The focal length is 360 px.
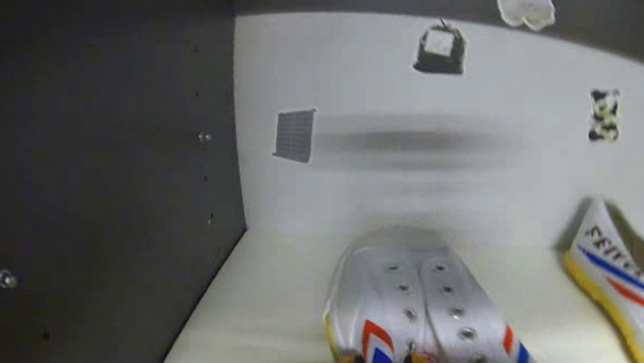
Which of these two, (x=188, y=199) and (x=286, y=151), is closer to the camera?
(x=188, y=199)

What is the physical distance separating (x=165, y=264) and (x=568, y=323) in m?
0.258

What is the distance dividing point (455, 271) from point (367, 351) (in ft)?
0.273

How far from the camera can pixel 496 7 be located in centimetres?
18.3

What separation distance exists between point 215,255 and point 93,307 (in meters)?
0.124

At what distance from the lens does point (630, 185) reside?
0.214 metres

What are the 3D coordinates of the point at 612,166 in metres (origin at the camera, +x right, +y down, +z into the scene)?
(0.231, -0.021, 0.212)

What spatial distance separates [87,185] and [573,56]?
0.289 metres

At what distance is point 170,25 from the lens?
0.154 meters

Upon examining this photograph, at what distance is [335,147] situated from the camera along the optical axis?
252 mm

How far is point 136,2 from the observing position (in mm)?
122

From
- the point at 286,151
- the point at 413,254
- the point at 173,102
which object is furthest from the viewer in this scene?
the point at 286,151

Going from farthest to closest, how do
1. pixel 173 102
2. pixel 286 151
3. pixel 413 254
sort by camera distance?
1. pixel 286 151
2. pixel 413 254
3. pixel 173 102

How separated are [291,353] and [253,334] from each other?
28mm

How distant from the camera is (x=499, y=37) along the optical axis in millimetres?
192

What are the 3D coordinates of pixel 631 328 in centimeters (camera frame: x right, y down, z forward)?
(19.3, 10.3, 13.8)

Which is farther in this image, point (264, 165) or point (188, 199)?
point (264, 165)

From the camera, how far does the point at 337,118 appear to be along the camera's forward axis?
0.241 metres

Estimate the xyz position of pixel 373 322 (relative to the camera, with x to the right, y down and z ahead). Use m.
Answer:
(0.022, 0.074, 0.150)

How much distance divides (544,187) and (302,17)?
0.229 meters

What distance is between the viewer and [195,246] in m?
0.209

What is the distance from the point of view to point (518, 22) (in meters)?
0.184
